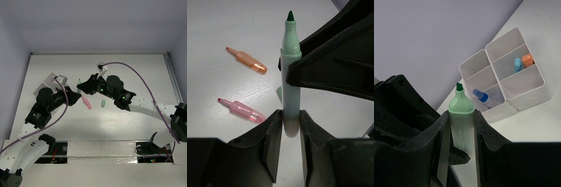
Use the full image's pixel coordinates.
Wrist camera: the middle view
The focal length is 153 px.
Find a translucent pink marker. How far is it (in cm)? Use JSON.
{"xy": [242, 110], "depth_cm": 34.7}
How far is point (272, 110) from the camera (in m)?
0.39
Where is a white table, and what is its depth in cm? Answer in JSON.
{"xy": [217, 31], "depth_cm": 40.7}
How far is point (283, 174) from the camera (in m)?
0.35
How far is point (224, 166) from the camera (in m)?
0.04
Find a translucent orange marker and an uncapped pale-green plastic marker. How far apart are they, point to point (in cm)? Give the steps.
Translucent orange marker: pixel (250, 62), depth ≈ 40.4 cm
Uncapped pale-green plastic marker: pixel (291, 98), depth ≈ 12.2 cm
Difference across the image ≈ 14.8 cm
Depth difference = 40.4 − 12.2 = 28.2 cm
Total distance = √(difference across the image² + depth difference²) = √(14.8² + 28.2²) = 31.8 cm
